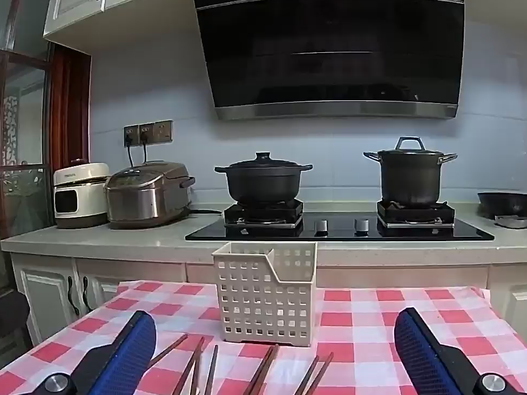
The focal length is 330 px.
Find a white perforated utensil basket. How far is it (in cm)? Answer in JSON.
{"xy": [265, 282], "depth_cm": 48.0}
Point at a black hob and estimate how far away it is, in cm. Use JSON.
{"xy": [361, 231], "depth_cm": 84.2}
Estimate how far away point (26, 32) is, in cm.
106.5
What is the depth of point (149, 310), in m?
0.636
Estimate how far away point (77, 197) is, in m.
1.078
